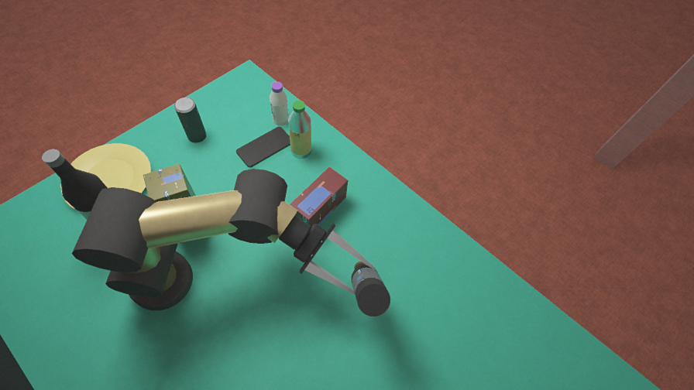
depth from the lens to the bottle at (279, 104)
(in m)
1.13 metres

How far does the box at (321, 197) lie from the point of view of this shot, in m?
0.98 metres

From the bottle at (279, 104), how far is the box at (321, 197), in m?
0.32 metres

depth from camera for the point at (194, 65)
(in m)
2.24 metres

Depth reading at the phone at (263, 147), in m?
1.15 metres

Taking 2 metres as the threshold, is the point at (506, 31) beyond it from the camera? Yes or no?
yes

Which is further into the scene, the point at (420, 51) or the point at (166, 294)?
the point at (420, 51)

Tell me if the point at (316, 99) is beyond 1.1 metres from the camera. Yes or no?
yes

